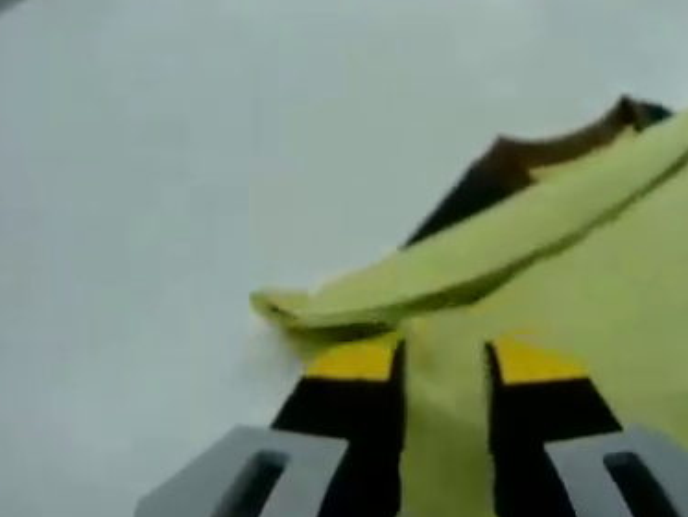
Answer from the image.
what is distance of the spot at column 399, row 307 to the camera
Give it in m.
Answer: ~0.147 m
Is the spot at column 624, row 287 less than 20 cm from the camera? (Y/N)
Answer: Y
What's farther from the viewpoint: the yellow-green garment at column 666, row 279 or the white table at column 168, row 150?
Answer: the white table
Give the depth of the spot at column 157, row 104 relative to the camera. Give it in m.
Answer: ~0.244 m
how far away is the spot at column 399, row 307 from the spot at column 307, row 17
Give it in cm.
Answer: ~27.6 cm
